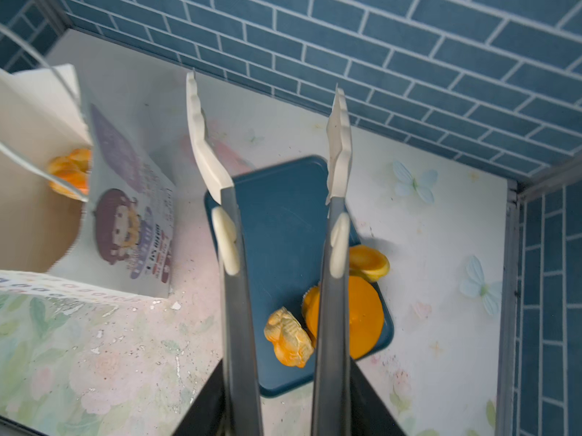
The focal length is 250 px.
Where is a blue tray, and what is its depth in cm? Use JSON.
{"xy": [282, 193], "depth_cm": 52.3}
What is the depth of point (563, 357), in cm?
43.5
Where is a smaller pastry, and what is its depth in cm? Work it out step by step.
Pixel: (290, 339)
Edge pixels: (274, 350), (303, 329)
Size in the image = √((303 - 274)² + (350 - 329)²) = 36 px
Actual size ≈ 5.4 cm
Depth = focal length · actual size / size in the image = 250 · 5.4 / 36 = 37.5 cm
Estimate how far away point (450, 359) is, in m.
0.460
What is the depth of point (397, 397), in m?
0.434
